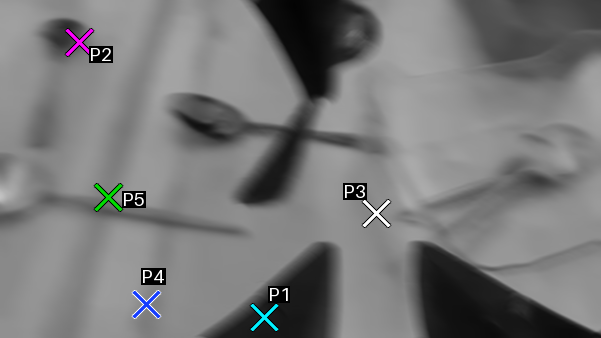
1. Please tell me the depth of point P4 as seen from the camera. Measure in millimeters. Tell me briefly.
About 301 millimetres.
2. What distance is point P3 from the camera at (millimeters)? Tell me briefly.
Roughly 355 millimetres from the viewpoint.
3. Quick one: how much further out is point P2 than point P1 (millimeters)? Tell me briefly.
380 millimetres behind.
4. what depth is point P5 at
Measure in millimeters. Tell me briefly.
Estimated at 347 millimetres.
